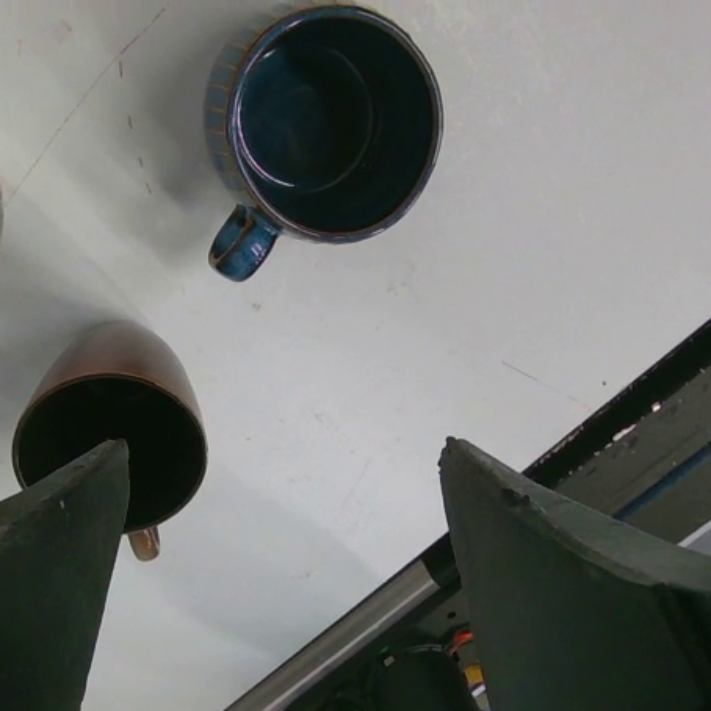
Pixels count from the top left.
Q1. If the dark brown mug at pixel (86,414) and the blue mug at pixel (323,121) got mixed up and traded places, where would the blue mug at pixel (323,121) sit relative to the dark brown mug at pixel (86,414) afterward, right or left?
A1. left

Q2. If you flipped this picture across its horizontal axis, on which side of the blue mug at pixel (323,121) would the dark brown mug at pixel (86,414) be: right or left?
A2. left

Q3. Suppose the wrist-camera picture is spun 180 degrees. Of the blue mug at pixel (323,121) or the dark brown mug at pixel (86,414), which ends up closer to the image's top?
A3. the dark brown mug

